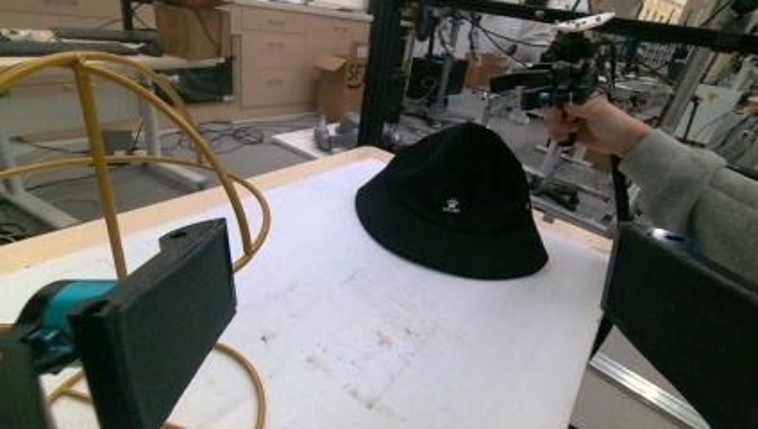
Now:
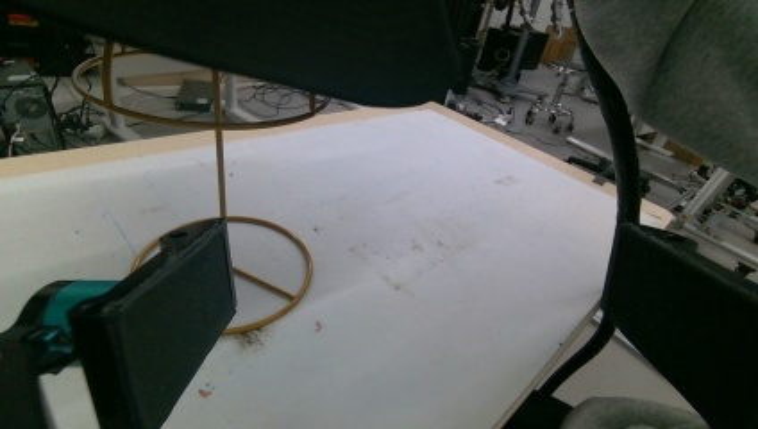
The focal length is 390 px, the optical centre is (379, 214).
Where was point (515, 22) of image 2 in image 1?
[437, 51]
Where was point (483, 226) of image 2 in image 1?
[450, 297]
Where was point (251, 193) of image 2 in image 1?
hidden
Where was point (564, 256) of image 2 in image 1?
[537, 321]
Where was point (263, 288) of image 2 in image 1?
out of view
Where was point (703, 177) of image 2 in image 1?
[622, 184]
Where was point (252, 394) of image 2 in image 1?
out of view
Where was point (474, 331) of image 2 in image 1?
out of view
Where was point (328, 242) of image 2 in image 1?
[280, 354]
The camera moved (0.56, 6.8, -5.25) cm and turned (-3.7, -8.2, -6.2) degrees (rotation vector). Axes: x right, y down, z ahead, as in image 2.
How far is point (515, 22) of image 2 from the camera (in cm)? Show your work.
Same point in image 1: (437, 51)
Lens distortion: small
Without the rotation = (437, 51) rotated by (3.7, 8.2, 6.2) degrees = (518, 25)
Shift in x = 518 - 515 = 3 px, too small to triangulate
Estimated depth ≈ 353.9 cm
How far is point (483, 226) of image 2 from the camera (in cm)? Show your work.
Same point in image 1: (450, 297)
Lens distortion: small
Without the rotation = (450, 297) rotated by (3.7, 8.2, 6.2) degrees = (500, 284)
Shift in y = 284 - 226 = 58 px
Pixels from centre = 284 - 214 = 70 px
Depth = (focal length × move down - pixels from centre × move ahead) / shift = (390 × 6.8 - 70 × (-5.25)) / 58 = (2652 - (-367.5)) / 58 = 3019.5 / 58 = 52.1 cm
